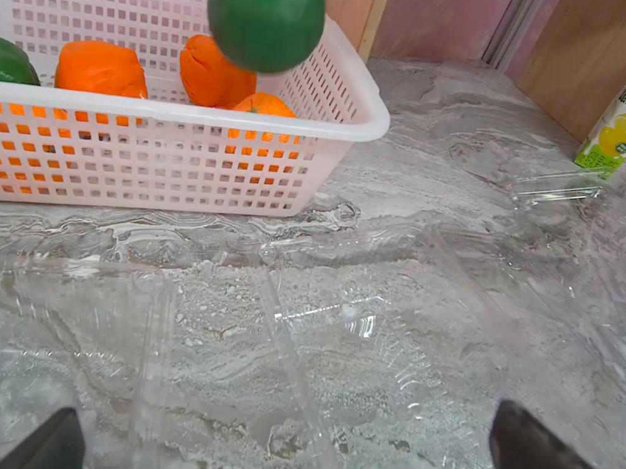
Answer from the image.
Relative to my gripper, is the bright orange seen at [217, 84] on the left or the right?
Left, that's it.
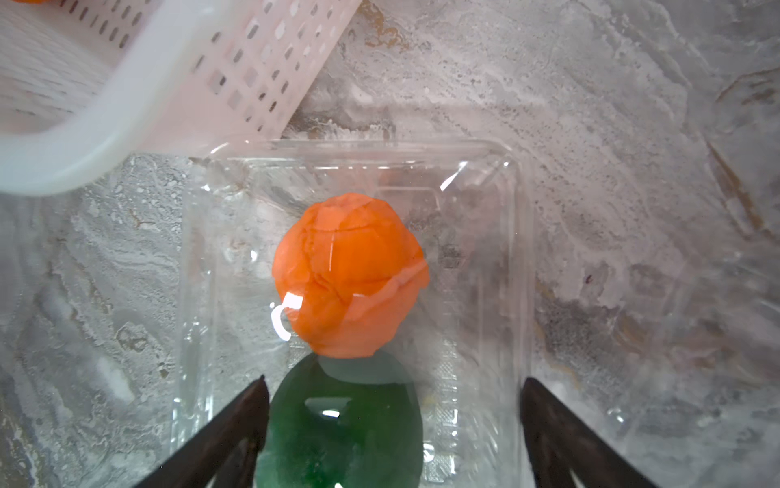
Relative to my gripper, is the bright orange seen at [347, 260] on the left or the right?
Left, that's it.
